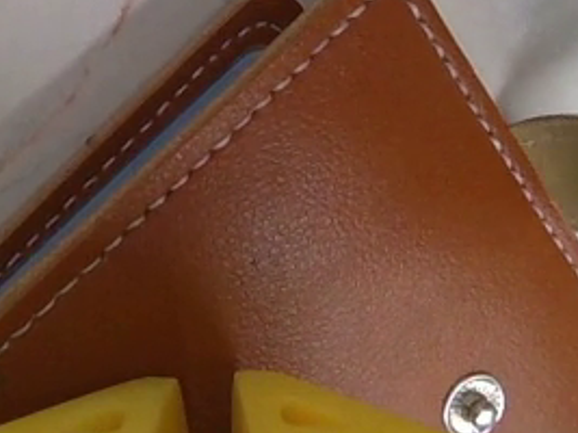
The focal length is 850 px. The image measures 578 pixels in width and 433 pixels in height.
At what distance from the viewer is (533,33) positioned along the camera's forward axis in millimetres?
129

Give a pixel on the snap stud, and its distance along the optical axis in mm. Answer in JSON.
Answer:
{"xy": [475, 403], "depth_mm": 114}

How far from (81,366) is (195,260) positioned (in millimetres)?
16

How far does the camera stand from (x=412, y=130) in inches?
3.92

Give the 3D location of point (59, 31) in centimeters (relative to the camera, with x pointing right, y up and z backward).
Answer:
(-2.6, 2.1, -9.2)

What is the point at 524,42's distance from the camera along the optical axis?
129 mm

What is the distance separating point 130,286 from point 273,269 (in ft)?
0.05

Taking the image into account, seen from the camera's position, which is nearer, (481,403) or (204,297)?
(204,297)

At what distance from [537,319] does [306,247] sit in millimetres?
36

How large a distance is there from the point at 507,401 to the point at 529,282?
0.051 ft

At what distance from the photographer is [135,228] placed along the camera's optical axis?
0.09 meters

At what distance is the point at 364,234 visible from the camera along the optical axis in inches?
3.92

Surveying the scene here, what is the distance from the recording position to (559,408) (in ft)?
0.40

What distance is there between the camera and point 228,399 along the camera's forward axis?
9.7 centimetres

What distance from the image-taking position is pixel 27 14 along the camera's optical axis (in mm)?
90

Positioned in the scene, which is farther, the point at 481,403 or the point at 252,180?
the point at 481,403

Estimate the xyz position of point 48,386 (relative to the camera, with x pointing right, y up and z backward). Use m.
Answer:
(-0.024, -0.017, -0.086)
